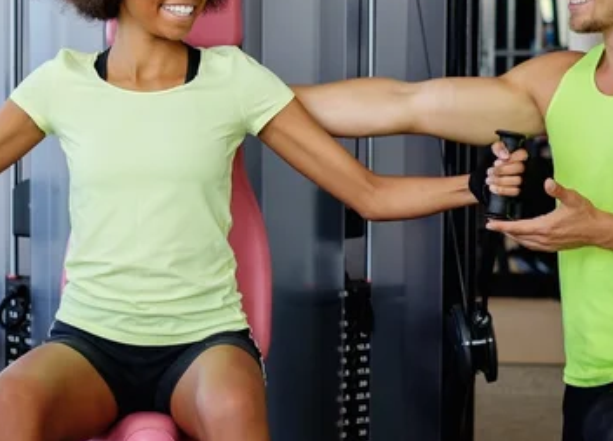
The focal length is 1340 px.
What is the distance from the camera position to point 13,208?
268cm

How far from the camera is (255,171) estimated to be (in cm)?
264

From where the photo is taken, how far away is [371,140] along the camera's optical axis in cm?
266

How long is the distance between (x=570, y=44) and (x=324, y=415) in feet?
15.0

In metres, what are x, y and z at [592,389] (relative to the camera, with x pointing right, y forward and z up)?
(0.42, 1.96, -0.25)

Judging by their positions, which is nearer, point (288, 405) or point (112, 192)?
point (112, 192)

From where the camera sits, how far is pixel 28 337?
270 cm

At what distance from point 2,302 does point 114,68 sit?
2.49 feet

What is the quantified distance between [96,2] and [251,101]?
29 centimetres

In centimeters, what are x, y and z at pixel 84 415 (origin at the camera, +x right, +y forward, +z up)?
(-32, 192, -28)

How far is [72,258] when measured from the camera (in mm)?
2084

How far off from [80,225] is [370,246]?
31.3 inches

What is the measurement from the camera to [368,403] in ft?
9.02

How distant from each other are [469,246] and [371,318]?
0.26 meters

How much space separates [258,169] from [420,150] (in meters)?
0.34

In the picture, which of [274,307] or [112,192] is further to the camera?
[274,307]

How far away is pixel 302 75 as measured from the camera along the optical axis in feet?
8.62

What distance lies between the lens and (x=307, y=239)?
2669 millimetres

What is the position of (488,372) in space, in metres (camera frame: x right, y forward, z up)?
(0.31, 2.32, -0.26)

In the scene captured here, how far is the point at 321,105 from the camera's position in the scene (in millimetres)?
2254

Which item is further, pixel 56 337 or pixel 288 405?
pixel 288 405
